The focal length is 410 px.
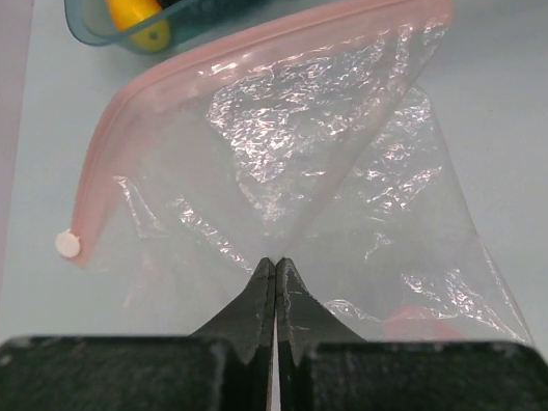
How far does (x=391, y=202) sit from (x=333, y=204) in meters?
0.050

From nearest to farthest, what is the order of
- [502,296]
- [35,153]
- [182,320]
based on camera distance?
[502,296] < [182,320] < [35,153]

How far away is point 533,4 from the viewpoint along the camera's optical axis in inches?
12.52

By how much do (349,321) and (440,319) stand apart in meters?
0.070

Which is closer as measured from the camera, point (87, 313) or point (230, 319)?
point (230, 319)

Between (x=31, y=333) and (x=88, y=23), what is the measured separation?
1.227 ft

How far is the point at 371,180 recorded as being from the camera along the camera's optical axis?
344 millimetres

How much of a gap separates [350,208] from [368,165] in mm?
41

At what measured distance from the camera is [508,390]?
31 millimetres

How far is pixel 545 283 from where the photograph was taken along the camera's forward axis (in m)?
0.274

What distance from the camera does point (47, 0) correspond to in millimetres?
633

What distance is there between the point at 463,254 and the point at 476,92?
0.130 m

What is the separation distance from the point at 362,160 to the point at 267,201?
0.094 m

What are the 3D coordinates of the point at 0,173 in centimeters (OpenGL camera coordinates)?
(-37.8, 4.3, -56.3)

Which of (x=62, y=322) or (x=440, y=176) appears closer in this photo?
(x=440, y=176)

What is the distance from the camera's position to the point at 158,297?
417 millimetres

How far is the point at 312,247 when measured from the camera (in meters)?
0.352

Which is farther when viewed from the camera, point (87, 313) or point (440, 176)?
point (87, 313)

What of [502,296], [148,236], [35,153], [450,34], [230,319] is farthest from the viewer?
[35,153]

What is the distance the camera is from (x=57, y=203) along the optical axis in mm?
521

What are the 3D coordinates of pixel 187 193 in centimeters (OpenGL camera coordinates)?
(-8.9, 1.2, -42.1)

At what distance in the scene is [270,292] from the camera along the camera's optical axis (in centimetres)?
11.1

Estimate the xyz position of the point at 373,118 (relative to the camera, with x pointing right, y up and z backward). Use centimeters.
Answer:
(8.7, 7.5, -35.6)
